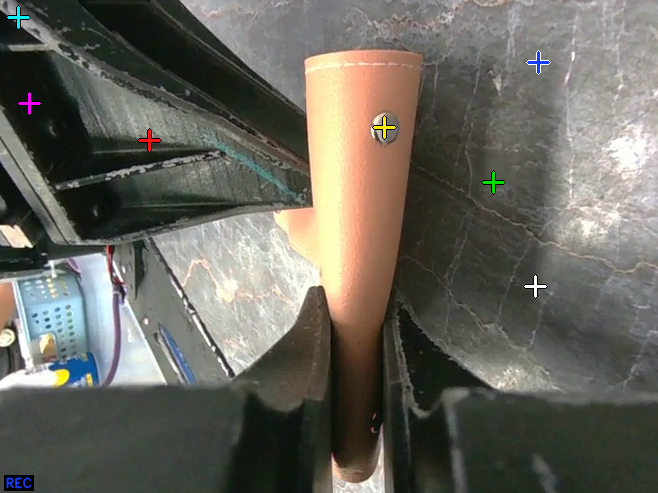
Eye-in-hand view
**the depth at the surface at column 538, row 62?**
That's 11.0 cm.

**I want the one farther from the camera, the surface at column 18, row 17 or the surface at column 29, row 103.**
The surface at column 29, row 103 is farther.

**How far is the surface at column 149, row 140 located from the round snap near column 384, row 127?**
roughly 8.3 cm

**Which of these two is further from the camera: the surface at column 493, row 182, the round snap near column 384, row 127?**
The surface at column 493, row 182 is the more distant one.

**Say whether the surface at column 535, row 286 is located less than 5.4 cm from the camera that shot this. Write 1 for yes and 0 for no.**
0

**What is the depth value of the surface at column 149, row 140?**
About 14.8 cm from the camera.

